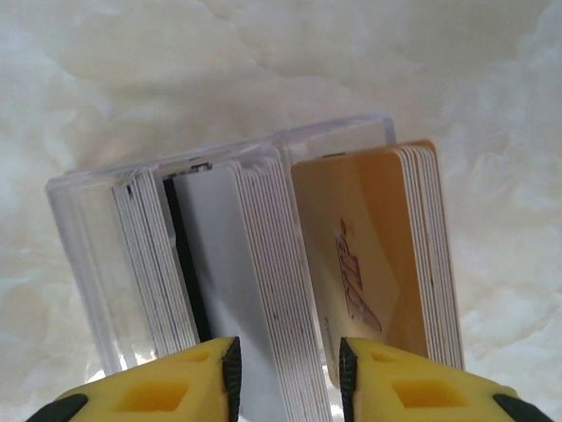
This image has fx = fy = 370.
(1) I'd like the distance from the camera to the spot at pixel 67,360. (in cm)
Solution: I'd say 16.3 cm.
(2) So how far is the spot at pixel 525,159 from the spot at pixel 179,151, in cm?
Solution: About 15.9 cm.
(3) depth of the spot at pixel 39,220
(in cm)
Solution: The spot at pixel 39,220 sits about 15.5 cm away.
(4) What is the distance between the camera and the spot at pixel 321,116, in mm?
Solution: 161 mm from the camera.
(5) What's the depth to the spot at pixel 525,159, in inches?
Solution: The spot at pixel 525,159 sits about 6.8 in away.
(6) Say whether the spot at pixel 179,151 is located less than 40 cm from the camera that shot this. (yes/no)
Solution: Yes.
